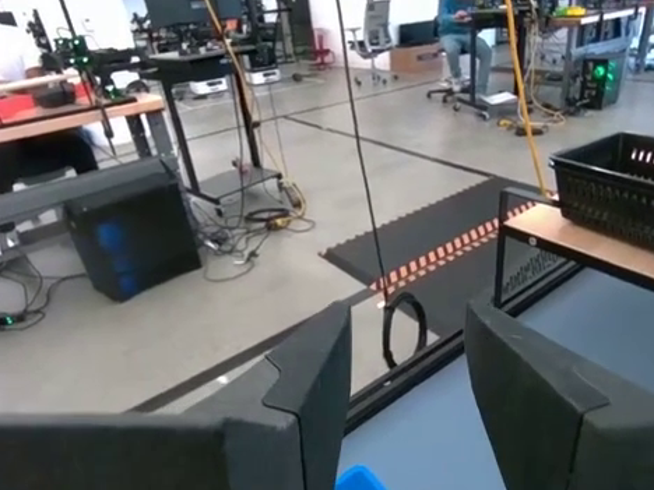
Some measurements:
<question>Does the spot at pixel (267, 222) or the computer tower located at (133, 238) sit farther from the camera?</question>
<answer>the spot at pixel (267, 222)</answer>
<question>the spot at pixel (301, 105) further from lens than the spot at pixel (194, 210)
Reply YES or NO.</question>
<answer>YES</answer>
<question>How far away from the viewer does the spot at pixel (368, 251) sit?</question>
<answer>roughly 8.1 ft</answer>
